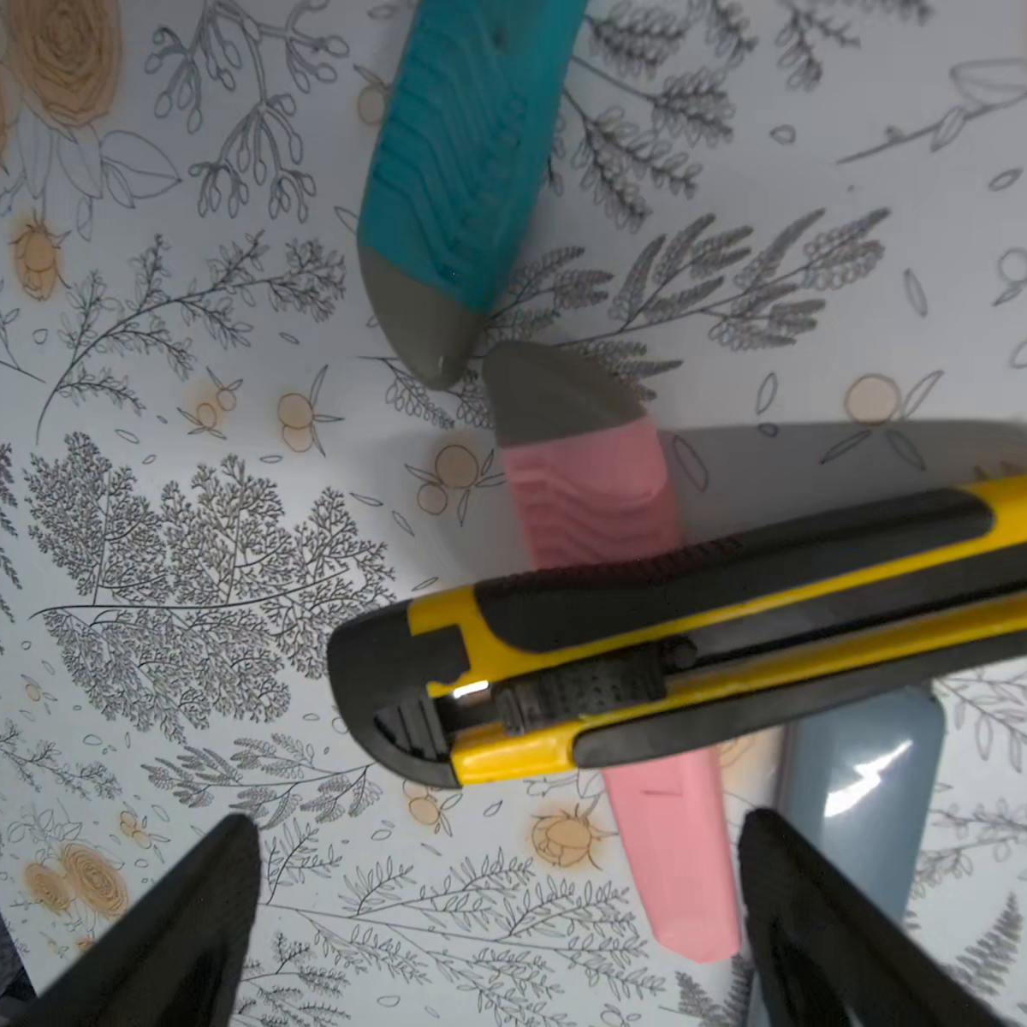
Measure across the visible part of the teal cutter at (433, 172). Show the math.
Actual size ≈ 3.4 cm
Edge pixels: (372, 155), (536, 201)
Size in pixels = √((536 - 372)² + (201 - 155)²) = 170 px
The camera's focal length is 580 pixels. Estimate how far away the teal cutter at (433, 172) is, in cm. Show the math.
Distance from the camera = focal length · actual size / size in pixels = 580 · 3.4 / 170 = 11.6 cm
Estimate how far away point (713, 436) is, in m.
0.12
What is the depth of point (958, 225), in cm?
10.0
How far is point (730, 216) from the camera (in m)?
0.11
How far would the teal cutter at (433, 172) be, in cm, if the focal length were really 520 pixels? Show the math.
Distance from the camera = focal length · actual size / size in pixels = 520 · 3.4 / 170 = 10.4 cm
